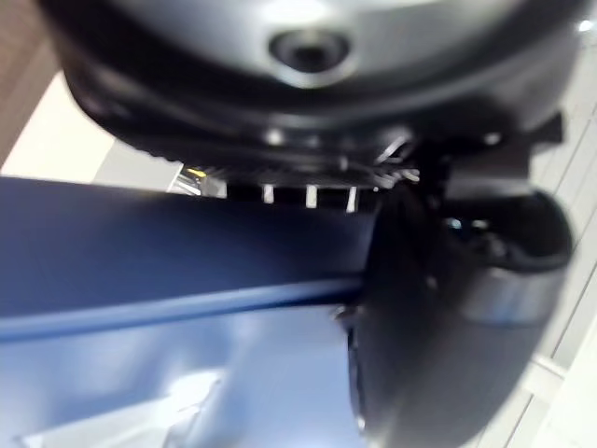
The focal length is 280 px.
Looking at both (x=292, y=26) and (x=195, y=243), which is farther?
(x=195, y=243)

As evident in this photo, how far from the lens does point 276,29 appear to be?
44 millimetres

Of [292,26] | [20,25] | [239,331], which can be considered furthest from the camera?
[20,25]

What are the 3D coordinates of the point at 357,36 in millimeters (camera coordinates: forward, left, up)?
(45, -7, 33)

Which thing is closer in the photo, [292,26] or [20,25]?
[292,26]

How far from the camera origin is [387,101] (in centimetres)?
4.9

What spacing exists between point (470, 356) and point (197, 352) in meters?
0.06

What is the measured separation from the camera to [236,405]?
7.4 cm

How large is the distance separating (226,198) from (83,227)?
1.39 inches

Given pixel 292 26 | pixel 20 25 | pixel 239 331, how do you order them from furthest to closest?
pixel 20 25 → pixel 239 331 → pixel 292 26

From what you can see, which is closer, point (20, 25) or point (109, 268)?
point (109, 268)

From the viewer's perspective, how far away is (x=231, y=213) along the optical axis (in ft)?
0.27

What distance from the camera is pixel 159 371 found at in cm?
6.0

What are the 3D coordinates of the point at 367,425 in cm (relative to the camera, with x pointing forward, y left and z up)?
(7.2, -1.4, -4.8)

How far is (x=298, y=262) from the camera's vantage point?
0.07 m

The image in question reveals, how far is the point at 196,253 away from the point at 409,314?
0.05 meters

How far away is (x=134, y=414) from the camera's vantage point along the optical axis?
0.203 feet

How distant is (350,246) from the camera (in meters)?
0.08

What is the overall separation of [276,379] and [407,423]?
1.33 inches

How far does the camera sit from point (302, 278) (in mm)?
70

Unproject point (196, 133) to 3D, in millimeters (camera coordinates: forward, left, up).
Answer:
(53, 22, 21)

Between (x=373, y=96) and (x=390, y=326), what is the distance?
0.150 feet

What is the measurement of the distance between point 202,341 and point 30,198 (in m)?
0.05
